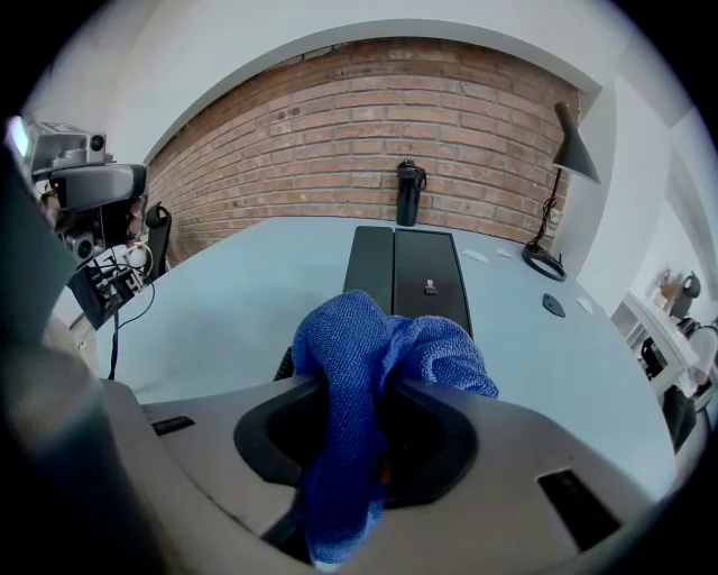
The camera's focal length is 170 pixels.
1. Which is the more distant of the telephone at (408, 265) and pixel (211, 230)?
pixel (211, 230)
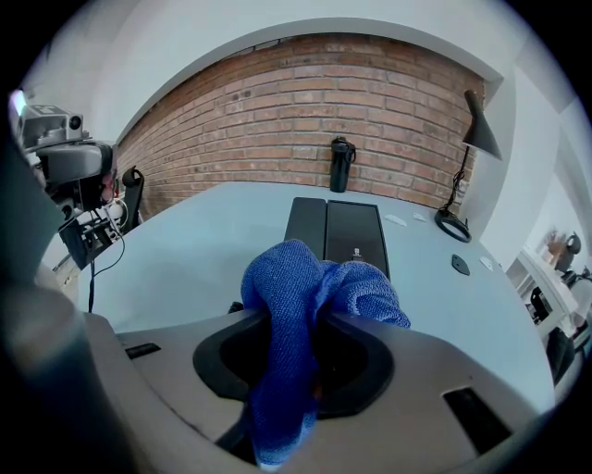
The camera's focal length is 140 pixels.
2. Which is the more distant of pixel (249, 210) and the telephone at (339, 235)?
pixel (249, 210)
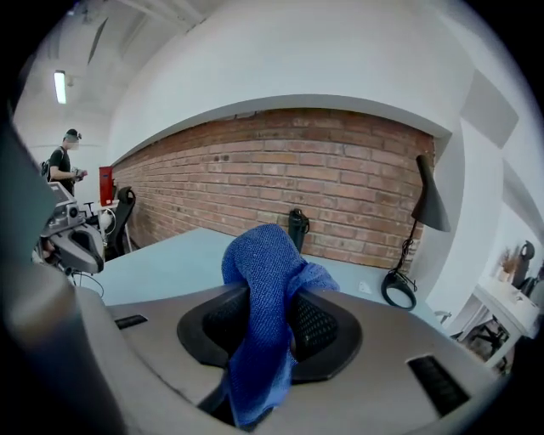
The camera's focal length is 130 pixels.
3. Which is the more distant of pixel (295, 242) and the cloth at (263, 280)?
pixel (295, 242)
